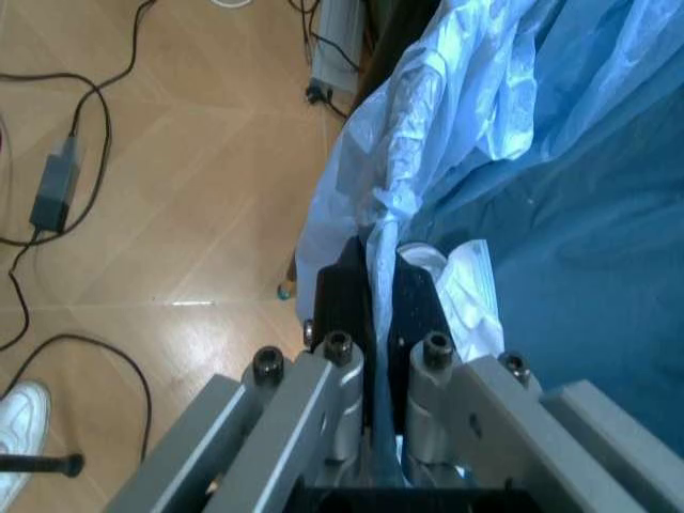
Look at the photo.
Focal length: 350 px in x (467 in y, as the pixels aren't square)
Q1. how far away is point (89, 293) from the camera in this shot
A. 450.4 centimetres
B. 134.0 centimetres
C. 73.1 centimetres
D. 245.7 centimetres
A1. C. 73.1 centimetres

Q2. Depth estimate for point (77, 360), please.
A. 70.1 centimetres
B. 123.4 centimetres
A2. A. 70.1 centimetres

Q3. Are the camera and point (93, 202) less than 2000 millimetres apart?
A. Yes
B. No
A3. A. Yes

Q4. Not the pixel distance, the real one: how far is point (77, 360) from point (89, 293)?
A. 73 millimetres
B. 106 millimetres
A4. B. 106 millimetres

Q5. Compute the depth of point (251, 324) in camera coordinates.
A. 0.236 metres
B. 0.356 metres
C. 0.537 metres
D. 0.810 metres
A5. D. 0.810 metres

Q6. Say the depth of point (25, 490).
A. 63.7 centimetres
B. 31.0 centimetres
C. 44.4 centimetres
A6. A. 63.7 centimetres

